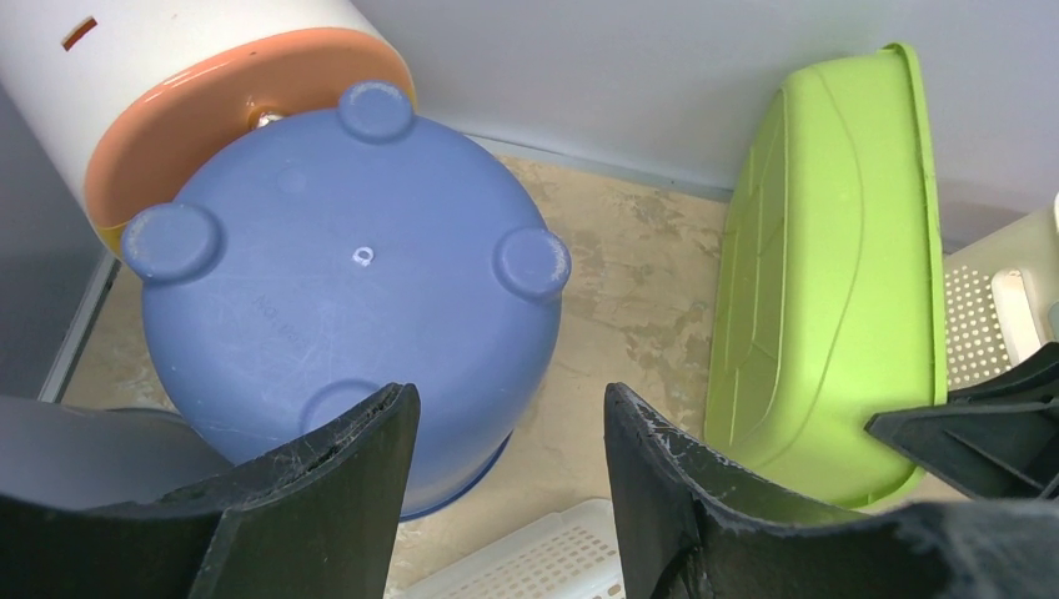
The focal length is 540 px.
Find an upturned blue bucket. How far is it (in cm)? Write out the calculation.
Pixel: (337, 287)
Endpoints: (199, 431), (521, 184)
Apparent span = sqrt((521 - 199)**2 + (431 - 184)**2) = 406 px
Actual span ~ 18.7 cm
Distance from the camera = focal length * actual span / apparent span = 540 * 18.7 / 406 = 24.9 cm
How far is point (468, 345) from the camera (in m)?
0.243
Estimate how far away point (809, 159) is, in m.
0.374
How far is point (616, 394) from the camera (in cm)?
13.1
